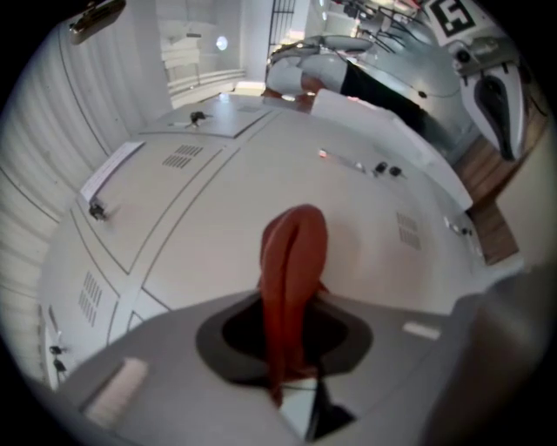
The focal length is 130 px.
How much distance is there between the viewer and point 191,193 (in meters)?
0.160

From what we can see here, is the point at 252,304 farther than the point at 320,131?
No

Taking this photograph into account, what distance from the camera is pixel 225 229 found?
5.62 inches

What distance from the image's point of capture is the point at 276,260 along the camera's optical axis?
3.35 inches

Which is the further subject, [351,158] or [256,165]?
[351,158]

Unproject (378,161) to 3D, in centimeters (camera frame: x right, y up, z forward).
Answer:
(26.0, 16.2, 28.1)

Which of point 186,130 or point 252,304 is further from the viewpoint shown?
point 186,130

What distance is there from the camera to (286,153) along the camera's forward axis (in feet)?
0.749

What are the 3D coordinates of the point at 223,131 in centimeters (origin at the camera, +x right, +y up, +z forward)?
(-13.0, 21.1, 25.2)

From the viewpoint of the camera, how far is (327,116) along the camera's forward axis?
1.279 feet

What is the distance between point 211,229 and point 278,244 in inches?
3.66

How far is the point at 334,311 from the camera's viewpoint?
6.1cm

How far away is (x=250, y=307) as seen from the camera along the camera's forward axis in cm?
7.0

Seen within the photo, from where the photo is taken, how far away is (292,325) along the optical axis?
7.1cm

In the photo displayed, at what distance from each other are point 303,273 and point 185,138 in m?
0.355

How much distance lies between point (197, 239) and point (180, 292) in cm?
5.8

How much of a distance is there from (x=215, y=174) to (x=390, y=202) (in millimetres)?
314
